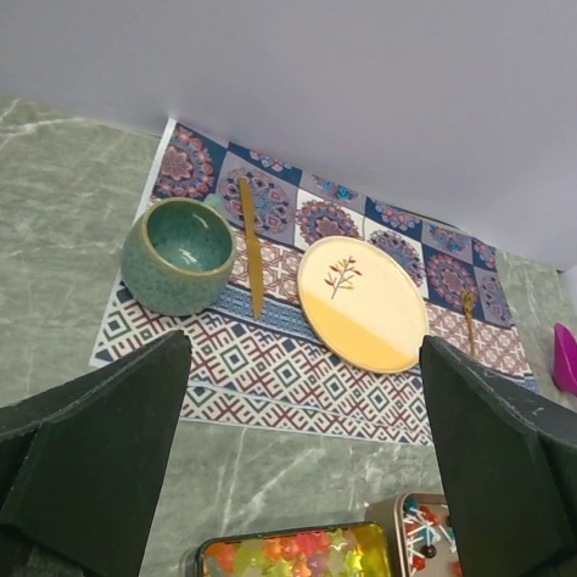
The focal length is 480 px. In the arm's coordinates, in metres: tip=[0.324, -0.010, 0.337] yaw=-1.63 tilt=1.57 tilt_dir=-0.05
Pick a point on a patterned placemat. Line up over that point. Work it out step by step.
Patterned placemat: at (264, 373)
Where the gripper would land: (115, 539)
Gap right in the image: about 0.105 m
Gap up in the image: about 0.176 m
Image right, in the arm's axes = (cos(yaw), sin(yaw)) = (cos(-1.63), sin(-1.63)) = (-0.059, -0.998)
Image up, in the arm's axes = (-sin(yaw), cos(yaw)) = (0.998, -0.059)
Move = gap right * image right + gap up * image up = 0.105 * (-0.059, -0.998) + 0.176 * (0.998, -0.059) = (0.169, -0.115) m
Goal = tip + move = (0.324, -0.010) + (0.169, -0.115) = (0.493, -0.125) m
Length of the move = sqrt(0.169^2 + (-0.115)^2) = 0.204 m
Lined up already (within 0.02 m)? 0.204 >= 0.02, so no
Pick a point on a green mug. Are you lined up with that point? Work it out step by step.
Green mug: at (180, 245)
Where the gripper would land: (115, 539)
Gap right in the image: about -0.017 m (measured parallel to the ground, though from here the point appears right of the landing spot)
Gap up in the image: about 0.288 m
Image right, in the arm's axes = (cos(yaw), sin(yaw)) = (cos(-1.63), sin(-1.63)) = (-0.059, -0.998)
Image up, in the arm's axes = (-sin(yaw), cos(yaw)) = (0.998, -0.059)
Move = gap right * image right + gap up * image up = -0.017 * (-0.059, -0.998) + 0.288 * (0.998, -0.059) = (0.288, 0.000) m
Goal = tip + move = (0.324, -0.010) + (0.288, 0.000) = (0.612, -0.010) m
Length of the move = sqrt(0.288^2 + 0.000^2) = 0.288 m
Lined up (within 0.02 m)? 0.288 >= 0.02, so no
